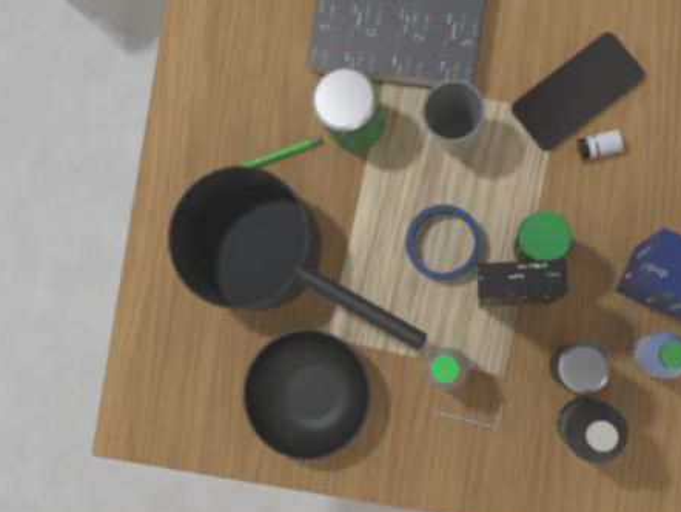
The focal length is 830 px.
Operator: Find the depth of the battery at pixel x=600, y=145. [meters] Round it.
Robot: Approximately 0.99 metres.
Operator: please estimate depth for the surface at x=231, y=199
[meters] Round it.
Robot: Roughly 1.08 metres.
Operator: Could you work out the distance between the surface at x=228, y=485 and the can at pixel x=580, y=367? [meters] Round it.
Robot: I get 1.14 metres.
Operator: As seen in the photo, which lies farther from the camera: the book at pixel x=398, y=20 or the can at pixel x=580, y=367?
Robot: The book, by depth.
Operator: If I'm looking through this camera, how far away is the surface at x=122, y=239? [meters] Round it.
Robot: I'd estimate 1.92 metres.
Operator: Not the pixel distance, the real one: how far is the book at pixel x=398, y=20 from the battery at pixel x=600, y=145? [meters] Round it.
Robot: They're about 0.29 metres apart.
